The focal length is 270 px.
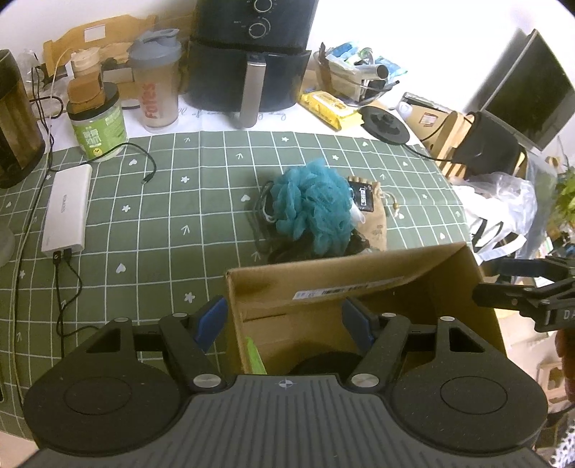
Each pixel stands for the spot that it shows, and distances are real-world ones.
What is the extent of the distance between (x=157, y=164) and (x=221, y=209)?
151mm

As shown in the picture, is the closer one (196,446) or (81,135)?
(196,446)

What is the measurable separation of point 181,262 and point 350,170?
36.1 cm

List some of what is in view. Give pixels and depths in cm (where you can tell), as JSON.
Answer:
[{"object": "shaker bottle", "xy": [156, 86], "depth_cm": 35.9}, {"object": "open cardboard box", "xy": [359, 284], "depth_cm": 26.0}, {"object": "white power bank", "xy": [67, 212], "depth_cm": 30.9}, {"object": "teal mesh bath sponge", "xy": [313, 205]}, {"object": "green jar", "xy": [97, 126], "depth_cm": 32.8}]

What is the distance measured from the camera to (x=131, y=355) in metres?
0.065

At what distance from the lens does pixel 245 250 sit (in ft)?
1.238

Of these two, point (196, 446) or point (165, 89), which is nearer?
point (196, 446)

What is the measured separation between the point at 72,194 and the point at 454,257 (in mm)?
550

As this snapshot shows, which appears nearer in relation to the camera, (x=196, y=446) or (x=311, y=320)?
(x=196, y=446)

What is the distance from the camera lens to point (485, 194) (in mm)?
636

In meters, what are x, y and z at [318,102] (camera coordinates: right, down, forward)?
(0.076, -0.317, 0.556)

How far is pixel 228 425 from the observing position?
0.044 meters

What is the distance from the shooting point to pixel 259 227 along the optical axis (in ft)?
1.309

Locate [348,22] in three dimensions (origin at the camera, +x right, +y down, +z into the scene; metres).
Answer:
(0.207, -0.713, 0.646)

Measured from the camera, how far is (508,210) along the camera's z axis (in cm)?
63.0

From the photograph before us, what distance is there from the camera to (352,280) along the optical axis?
245 millimetres

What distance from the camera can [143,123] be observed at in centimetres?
45.7

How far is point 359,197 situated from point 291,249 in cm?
16.8
